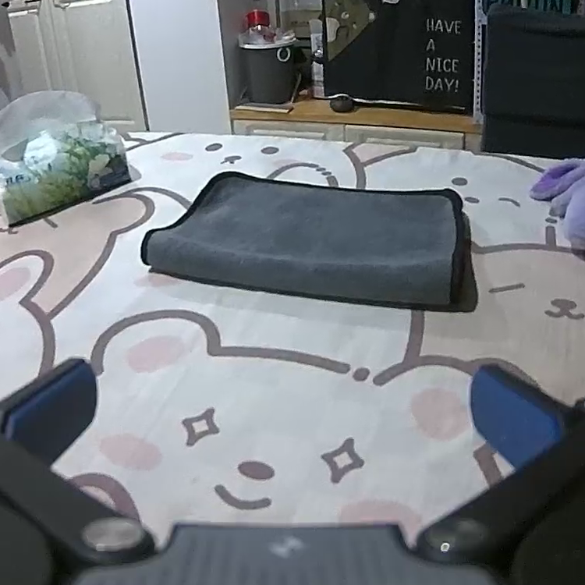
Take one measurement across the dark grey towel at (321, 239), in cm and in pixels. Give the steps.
Physical size ≈ 30.6 cm
Edge pixels: (166, 227), (468, 251)
Size in the image = √((468 - 166)² + (251 - 227)²) = 303 px
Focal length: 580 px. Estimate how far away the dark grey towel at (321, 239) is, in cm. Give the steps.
Depth = focal length × physical size / size in the image = 580 × 30.6 / 303 = 58.6 cm
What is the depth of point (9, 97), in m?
1.34
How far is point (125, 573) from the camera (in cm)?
5.0
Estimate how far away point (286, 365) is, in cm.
43.8
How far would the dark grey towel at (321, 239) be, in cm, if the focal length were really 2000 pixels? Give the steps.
Depth = focal length × physical size / size in the image = 2000 × 30.6 / 303 = 202.0 cm
